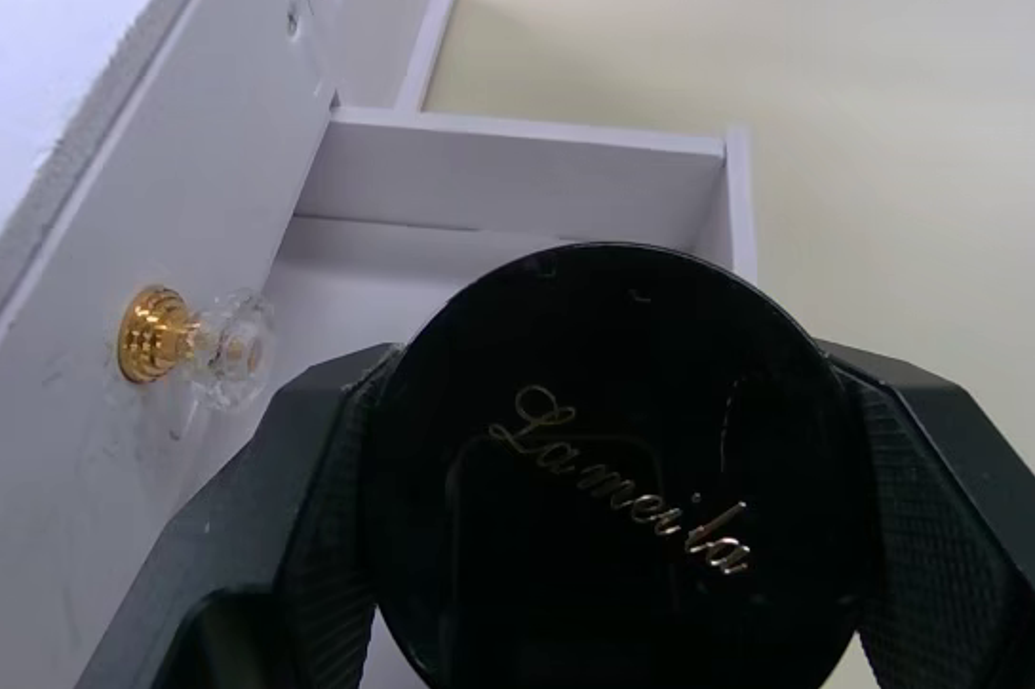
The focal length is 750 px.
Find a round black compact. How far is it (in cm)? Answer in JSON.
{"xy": [615, 480], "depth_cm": 7.5}
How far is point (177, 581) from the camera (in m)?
0.056
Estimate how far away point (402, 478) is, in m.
0.074
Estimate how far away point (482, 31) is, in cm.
26.4
